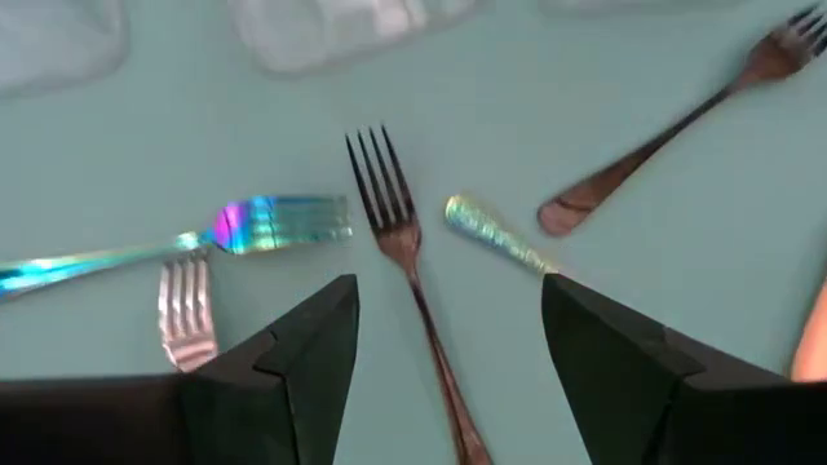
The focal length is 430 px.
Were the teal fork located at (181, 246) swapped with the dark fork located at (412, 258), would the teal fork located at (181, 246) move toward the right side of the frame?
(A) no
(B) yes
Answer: (B)
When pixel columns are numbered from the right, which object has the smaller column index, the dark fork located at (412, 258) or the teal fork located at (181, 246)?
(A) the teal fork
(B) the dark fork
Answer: (B)
